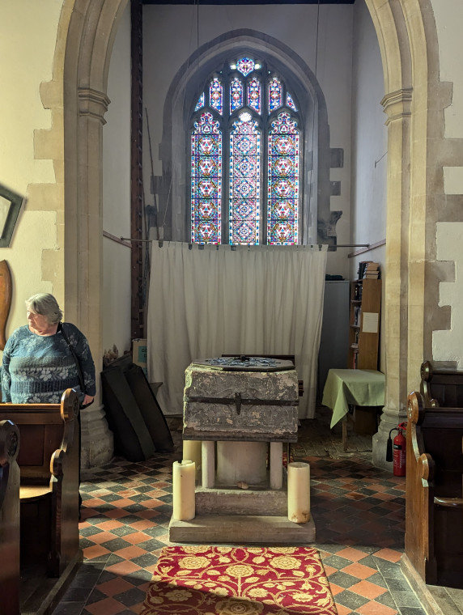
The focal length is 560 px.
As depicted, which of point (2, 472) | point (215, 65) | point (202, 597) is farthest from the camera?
point (215, 65)

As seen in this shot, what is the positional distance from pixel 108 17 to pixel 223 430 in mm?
3658

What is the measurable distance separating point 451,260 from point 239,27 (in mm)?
5766

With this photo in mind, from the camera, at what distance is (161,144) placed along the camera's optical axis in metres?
8.48

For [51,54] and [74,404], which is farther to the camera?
[51,54]

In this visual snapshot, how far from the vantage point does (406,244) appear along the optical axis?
4820mm

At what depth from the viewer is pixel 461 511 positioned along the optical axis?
281 cm

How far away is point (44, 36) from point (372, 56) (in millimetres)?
4411

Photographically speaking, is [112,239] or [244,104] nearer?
[112,239]

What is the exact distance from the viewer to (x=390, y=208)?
193 inches

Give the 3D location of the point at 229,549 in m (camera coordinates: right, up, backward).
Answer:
(-0.01, -1.45, -3.35)

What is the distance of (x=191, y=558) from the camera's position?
3193 mm

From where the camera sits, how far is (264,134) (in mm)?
8953

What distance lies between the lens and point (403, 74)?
479cm

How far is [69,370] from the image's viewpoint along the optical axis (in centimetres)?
347

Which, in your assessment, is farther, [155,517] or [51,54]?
[51,54]

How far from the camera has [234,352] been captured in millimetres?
7254

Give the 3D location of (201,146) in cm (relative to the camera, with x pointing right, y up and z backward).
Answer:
(-49, 259, -895)

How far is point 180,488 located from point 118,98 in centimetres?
480

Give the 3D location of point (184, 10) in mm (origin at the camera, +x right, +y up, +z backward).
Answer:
(-708, 4513, -8500)

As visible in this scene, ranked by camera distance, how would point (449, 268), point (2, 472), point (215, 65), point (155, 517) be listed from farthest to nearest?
point (215, 65), point (449, 268), point (155, 517), point (2, 472)

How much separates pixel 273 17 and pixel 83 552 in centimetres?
798

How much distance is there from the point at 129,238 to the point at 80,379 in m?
3.89
